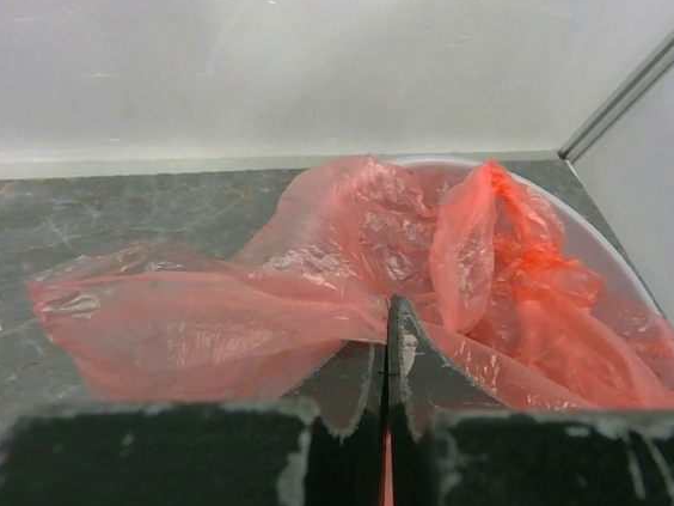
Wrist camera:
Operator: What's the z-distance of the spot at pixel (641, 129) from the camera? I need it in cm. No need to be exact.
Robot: ~75 cm.
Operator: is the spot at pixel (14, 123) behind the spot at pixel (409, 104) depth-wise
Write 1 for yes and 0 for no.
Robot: 0
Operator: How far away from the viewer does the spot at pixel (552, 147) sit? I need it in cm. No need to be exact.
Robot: ~85 cm.
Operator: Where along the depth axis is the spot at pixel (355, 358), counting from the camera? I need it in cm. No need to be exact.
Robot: ~10 cm.
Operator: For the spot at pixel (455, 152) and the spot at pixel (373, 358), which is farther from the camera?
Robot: The spot at pixel (455, 152).
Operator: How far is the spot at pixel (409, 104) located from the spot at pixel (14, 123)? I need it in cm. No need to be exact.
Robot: ~42 cm.
